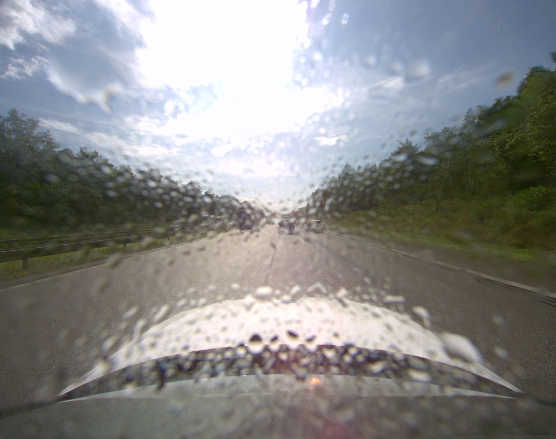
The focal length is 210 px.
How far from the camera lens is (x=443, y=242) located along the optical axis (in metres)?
13.9

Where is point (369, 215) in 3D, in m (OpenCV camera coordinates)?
(14.12, -0.43, 33.50)

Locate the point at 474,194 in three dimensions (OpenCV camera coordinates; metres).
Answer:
(17.25, -2.13, 18.65)

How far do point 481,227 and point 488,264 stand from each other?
831 centimetres

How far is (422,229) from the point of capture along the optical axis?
57.0 feet

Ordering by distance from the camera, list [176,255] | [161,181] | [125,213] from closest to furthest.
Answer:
[176,255] → [125,213] → [161,181]

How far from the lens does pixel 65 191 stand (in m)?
33.6

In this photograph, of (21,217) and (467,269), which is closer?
(467,269)

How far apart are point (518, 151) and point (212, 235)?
24827mm

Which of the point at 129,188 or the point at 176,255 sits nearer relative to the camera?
the point at 176,255

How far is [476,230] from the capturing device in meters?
12.7

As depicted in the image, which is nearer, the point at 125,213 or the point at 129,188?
the point at 125,213

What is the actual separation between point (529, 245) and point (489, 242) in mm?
1791

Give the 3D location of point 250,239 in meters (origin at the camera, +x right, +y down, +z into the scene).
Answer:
(-2.51, 1.63, 16.41)

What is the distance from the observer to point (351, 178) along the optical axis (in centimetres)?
5280

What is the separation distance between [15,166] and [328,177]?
216 ft

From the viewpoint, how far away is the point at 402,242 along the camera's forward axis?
12997 millimetres

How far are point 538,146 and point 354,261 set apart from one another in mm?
12253

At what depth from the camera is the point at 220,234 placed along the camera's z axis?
23.0 meters

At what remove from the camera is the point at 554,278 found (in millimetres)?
5032

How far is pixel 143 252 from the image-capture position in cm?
1028

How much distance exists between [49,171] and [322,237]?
147 feet

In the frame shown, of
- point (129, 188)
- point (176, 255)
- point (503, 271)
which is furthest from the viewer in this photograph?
point (129, 188)
